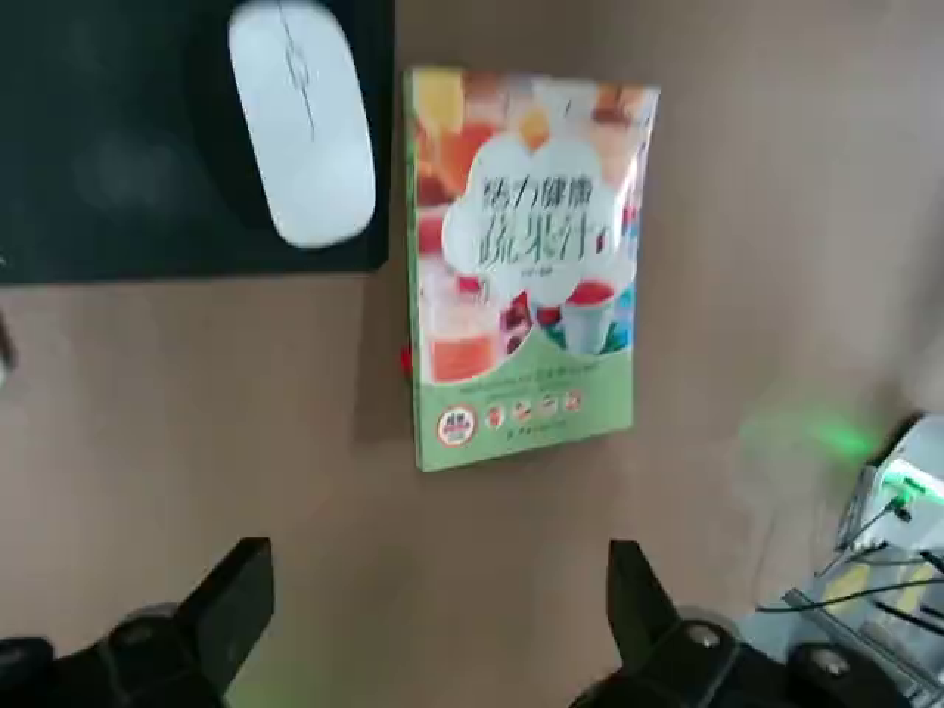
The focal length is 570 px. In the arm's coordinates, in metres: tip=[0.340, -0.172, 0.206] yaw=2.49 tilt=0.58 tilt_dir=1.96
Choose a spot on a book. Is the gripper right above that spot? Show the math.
Book: at (525, 165)
Going straight down, the gripper lands at: (281, 323)
Offset right in the picture ~ 0.155 m
Offset up in the picture ~ 0.079 m
Picture right, in the arm's axes = (cos(yaw), sin(yaw)) = (cos(2.49), sin(2.49)) = (-0.795, 0.606)
Picture up, in the arm's axes = (-sin(yaw), cos(yaw)) = (-0.606, -0.795)
Move = offset right * picture right + offset up * picture up = 0.155 * (-0.795, 0.606) + 0.079 * (-0.606, -0.795) = (-0.171, 0.031) m
Goal = tip + move = (0.340, -0.172) + (-0.171, 0.031) = (0.169, -0.141) m
Length of the move = sqrt((-0.171)**2 + 0.031**2) = 0.174 m
Lined up (within 0.02 m)? 0.174 >= 0.02, so no
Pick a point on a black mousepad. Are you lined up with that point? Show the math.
Black mousepad: at (129, 176)
Going straight down, the gripper lands at: (281, 323)
Offset right in the picture ~ -0.058 m
Offset up in the picture ~ 0.085 m
Picture right, in the arm's axes = (cos(yaw), sin(yaw)) = (cos(2.49), sin(2.49)) = (-0.795, 0.606)
Picture up, in the arm's axes = (-sin(yaw), cos(yaw)) = (-0.606, -0.795)
Move = offset right * picture right + offset up * picture up = -0.058 * (-0.795, 0.606) + 0.085 * (-0.606, -0.795) = (-0.005, -0.103) m
Goal = tip + move = (0.340, -0.172) + (-0.005, -0.103) = (0.335, -0.275) m
Length of the move = sqrt((-0.005)**2 + (-0.103)**2) = 0.103 m
Lined up (within 0.02 m)? 0.103 >= 0.02, so no
